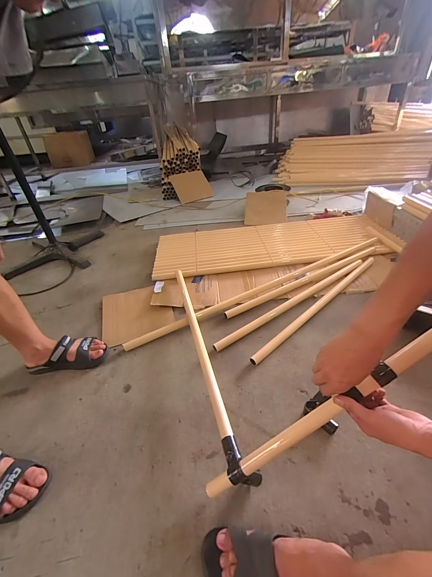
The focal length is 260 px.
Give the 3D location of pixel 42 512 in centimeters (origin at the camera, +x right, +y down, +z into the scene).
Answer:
(-35.5, 45.7, 53.1)

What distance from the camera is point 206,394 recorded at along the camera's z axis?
0.72 meters

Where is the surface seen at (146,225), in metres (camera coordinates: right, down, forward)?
(-0.446, -0.408, 1.678)

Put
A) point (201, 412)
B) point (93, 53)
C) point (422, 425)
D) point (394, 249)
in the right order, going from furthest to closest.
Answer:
point (93, 53)
point (394, 249)
point (201, 412)
point (422, 425)

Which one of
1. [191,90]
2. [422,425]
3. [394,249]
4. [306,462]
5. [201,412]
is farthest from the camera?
[191,90]

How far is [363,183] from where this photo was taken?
79.75 inches

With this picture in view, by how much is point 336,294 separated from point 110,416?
2.853ft

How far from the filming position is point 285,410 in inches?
26.23

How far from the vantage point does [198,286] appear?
1110 mm

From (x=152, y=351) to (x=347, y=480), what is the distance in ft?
1.98

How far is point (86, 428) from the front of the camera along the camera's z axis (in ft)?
2.18

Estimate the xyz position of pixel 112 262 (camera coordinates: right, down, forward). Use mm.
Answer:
(-533, -134, 1343)

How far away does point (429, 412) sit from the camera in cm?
63.3

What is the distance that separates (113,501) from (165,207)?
1719 millimetres

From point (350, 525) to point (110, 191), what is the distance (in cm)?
242.2

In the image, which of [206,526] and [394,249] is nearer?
[206,526]

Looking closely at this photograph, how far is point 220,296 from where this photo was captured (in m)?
1.02

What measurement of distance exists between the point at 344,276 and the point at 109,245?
1214 mm

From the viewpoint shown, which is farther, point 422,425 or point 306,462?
point 306,462

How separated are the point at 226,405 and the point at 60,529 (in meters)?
0.41

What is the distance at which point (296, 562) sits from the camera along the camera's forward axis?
0.40 m

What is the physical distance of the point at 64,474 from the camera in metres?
0.58

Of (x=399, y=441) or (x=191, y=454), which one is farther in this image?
(x=191, y=454)
